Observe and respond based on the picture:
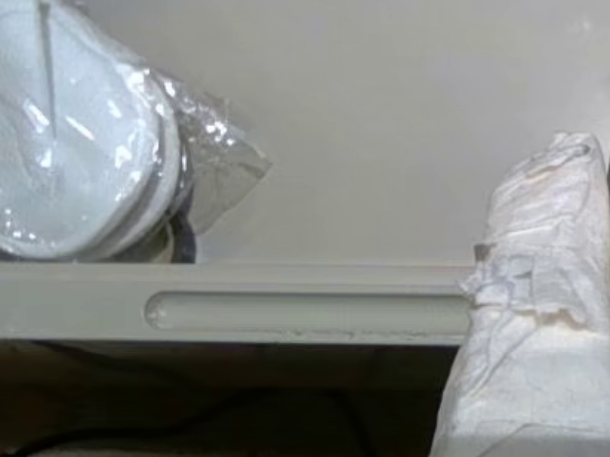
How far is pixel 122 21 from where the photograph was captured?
0.56 meters

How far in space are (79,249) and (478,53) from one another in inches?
8.68

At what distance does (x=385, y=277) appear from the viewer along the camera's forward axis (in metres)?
0.29

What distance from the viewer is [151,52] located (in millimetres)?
554

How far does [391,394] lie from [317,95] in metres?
0.40

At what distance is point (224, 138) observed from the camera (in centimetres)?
52.0

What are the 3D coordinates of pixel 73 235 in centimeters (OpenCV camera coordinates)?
(-10.4, 0.3, 48.2)

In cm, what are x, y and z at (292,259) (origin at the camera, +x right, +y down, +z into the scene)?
(-0.5, 1.6, 50.7)

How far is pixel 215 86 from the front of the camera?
1.777 ft

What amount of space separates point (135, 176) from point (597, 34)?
9.60 inches

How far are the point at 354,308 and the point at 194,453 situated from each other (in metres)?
0.64

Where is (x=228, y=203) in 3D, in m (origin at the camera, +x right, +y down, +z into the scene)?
(-0.037, -0.013, 0.522)

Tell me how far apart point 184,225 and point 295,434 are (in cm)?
40.3

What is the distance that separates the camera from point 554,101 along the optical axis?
1.609 feet

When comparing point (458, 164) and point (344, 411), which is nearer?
point (458, 164)

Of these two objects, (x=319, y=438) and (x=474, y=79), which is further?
(x=319, y=438)

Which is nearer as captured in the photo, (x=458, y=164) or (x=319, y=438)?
(x=458, y=164)

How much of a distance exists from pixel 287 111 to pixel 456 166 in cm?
9.6

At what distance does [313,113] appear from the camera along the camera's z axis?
52.3 cm

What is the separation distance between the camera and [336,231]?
504 mm

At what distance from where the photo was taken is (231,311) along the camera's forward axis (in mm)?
291
